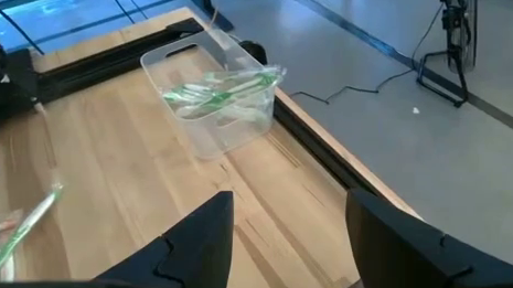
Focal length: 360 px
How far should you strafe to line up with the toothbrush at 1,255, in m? left by 0.306
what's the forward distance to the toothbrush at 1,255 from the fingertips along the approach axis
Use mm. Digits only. 231
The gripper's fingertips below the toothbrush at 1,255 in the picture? no
